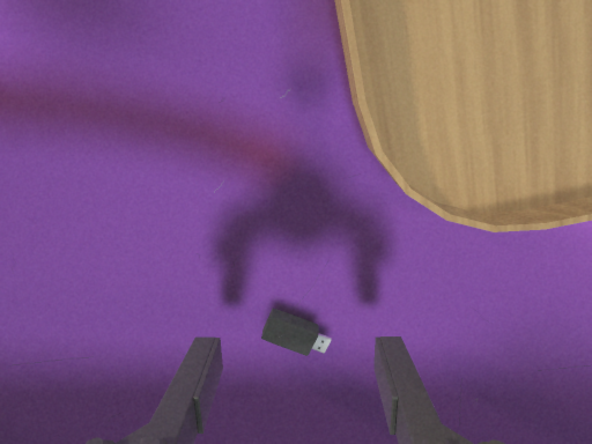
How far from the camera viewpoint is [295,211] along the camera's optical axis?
0.159 metres

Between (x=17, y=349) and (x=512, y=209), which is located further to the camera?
(x=17, y=349)

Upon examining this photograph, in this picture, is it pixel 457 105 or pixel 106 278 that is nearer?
pixel 457 105

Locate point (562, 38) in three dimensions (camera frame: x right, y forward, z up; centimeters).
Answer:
(9.1, 13.4, 6.2)

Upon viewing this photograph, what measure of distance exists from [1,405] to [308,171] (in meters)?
0.193

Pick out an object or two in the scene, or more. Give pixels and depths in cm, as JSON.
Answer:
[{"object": "plug", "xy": [294, 333], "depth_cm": 16.8}]

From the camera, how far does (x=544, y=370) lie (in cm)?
18.1

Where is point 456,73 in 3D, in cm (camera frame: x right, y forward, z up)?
(5.6, 13.8, 5.2)

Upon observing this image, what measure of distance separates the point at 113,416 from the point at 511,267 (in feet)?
0.657

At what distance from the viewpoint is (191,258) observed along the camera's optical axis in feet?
0.549

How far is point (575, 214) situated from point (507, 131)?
38 mm

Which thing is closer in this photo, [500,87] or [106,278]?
[500,87]

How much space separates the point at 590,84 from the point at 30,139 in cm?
20.8

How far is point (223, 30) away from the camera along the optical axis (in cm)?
13.9

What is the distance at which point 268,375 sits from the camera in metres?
0.186

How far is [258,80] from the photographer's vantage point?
0.144 meters

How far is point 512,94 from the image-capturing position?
14.0cm

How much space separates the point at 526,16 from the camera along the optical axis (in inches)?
5.20
